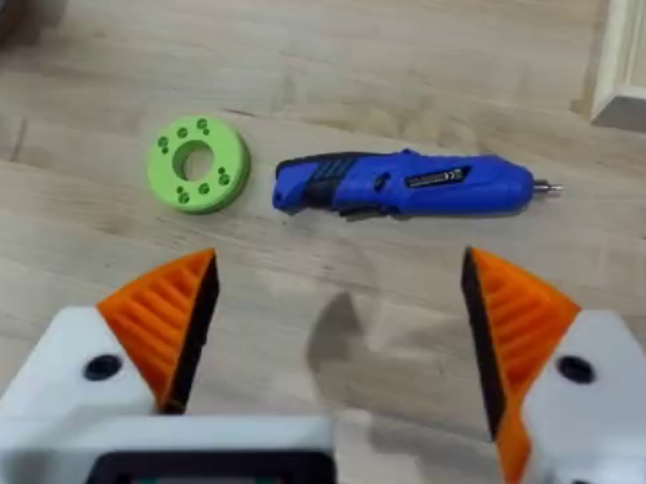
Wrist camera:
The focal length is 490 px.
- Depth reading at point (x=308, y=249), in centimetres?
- About 42.2 centimeters
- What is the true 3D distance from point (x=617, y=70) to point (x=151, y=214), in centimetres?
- About 41.3 centimeters
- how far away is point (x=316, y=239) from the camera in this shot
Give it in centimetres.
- About 42.2 centimeters
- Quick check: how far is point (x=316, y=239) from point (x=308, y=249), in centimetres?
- About 1.1 centimeters
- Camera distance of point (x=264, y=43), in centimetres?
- About 46.4 centimeters
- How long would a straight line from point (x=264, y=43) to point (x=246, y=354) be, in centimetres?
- About 28.7 centimeters
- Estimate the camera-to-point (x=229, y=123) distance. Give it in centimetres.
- About 45.4 centimeters
